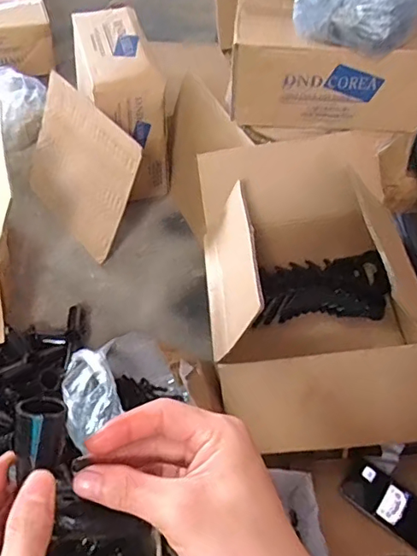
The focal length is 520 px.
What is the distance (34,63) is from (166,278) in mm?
830

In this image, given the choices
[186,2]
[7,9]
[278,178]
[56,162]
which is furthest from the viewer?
[186,2]

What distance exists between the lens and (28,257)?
1.031 metres

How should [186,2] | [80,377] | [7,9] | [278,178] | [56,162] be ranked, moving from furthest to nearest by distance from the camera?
[186,2] → [7,9] → [56,162] → [278,178] → [80,377]

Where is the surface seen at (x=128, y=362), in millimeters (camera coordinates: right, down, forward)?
(-129, 136, 835)

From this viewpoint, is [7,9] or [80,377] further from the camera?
[7,9]

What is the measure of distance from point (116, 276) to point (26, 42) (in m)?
0.810

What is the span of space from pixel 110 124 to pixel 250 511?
2.675 ft

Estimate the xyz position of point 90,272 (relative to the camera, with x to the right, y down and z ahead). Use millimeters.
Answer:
(-233, -12, 1021)

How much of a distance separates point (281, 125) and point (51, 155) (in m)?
0.494

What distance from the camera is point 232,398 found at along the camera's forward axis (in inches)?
29.39

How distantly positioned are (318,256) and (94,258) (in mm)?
440

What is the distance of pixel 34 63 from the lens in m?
1.438

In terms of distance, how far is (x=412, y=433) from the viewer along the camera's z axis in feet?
2.366

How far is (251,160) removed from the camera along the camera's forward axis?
94.9 centimetres

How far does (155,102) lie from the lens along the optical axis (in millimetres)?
1009

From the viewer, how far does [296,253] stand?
39.11 inches

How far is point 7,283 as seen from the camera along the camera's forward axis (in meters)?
0.899

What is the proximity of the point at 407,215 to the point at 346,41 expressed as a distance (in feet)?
1.455

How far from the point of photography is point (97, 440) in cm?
30.0

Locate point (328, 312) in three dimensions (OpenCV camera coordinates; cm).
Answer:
(21.1, 6.0, 92.2)

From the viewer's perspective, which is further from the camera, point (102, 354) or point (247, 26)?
point (247, 26)

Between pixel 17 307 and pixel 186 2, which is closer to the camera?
pixel 17 307
